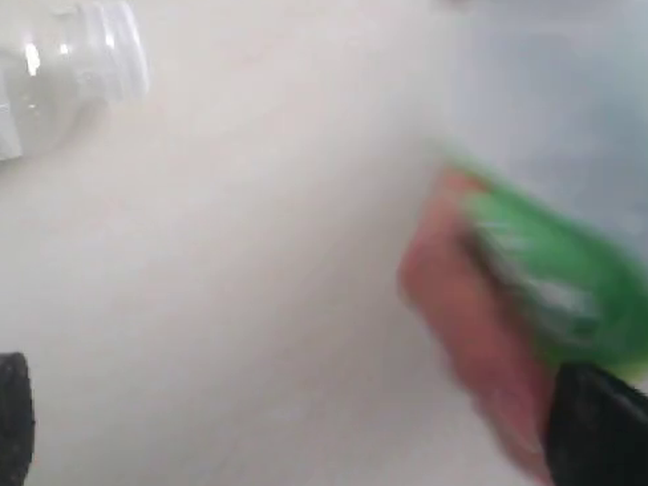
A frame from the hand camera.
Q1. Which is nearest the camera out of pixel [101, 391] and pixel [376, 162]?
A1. Pixel [101, 391].

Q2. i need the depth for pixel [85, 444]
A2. Pixel [85, 444] sits about 10.7 inches away.

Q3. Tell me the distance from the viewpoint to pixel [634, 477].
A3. Roughly 3.8 inches from the viewpoint.

